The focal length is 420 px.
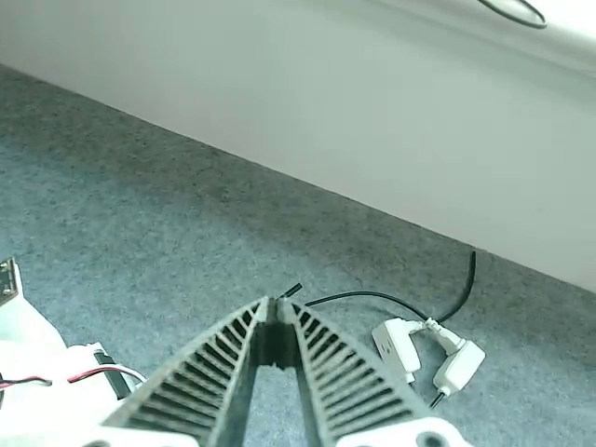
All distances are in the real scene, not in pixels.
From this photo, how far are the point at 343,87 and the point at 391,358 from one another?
26.3 cm

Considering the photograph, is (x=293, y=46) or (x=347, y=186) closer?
(x=293, y=46)

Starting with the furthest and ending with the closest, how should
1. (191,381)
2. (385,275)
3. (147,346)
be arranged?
(385,275) > (147,346) > (191,381)

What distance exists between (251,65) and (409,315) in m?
0.304

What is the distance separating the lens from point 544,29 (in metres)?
0.288

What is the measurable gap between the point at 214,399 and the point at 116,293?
1.154 ft

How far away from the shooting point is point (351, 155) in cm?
46.8

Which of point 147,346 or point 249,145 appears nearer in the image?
point 147,346

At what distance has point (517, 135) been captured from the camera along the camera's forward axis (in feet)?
1.259

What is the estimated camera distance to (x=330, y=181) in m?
0.508

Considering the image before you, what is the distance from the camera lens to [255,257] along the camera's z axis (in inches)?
17.57

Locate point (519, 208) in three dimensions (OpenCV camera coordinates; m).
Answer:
(0.219, -0.017, 0.441)

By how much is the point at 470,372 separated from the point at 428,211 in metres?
0.182

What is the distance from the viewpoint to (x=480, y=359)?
0.390 metres

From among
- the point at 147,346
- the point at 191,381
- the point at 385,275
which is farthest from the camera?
the point at 385,275

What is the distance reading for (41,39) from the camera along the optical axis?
1.663 feet

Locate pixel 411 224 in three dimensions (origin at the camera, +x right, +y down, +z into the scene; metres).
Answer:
(0.124, 0.001, 0.514)

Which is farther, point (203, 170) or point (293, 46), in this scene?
point (203, 170)

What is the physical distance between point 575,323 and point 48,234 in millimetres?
565

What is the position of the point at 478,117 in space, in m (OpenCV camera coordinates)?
(0.154, -0.097, 0.385)

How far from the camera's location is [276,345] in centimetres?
11.1

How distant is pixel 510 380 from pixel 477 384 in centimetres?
3.7

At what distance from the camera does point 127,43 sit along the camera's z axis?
466mm
